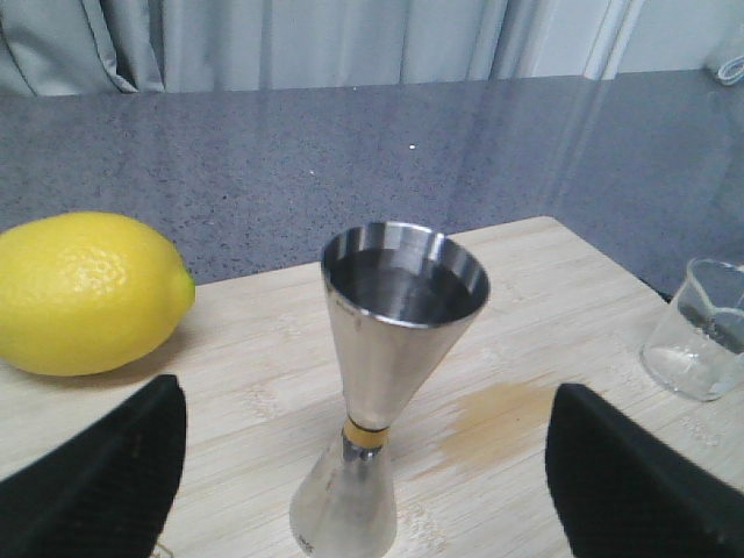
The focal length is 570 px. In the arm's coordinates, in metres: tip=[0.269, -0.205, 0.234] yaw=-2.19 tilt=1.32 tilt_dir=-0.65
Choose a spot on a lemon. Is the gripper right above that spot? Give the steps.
Lemon: pixel (97, 287)
Spot straight below the gripper: below the image
Error right in the image ≈ -0.094 m
Error up in the image ≈ 0.095 m
Image right, in the arm's axes = (cos(yaw), sin(yaw)) = (cos(-2.19), sin(-2.19)) = (-0.580, -0.814)
Image up, in the arm's axes = (-sin(yaw), cos(yaw)) = (0.814, -0.580)
Move = error right × image right + error up × image up = -0.094 × (-0.580, -0.814) + 0.095 × (0.814, -0.580) = (0.132, 0.021) m
Goal = tip + move = (0.269, -0.205) + (0.132, 0.021) = (0.401, -0.184) m
Length of the move = √(0.132² + 0.021²) = 0.134 m
Lined up (within 0.02 m)? 0.134 ≥ 0.02, so no
